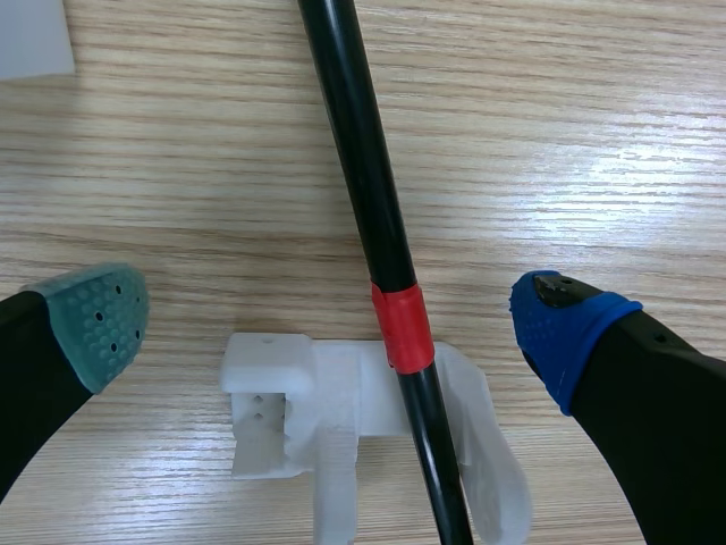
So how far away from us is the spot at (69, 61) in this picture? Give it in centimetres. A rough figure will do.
10

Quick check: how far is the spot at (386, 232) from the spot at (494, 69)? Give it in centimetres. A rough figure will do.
6

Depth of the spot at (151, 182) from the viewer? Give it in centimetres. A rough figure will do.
12

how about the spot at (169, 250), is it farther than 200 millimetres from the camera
No.

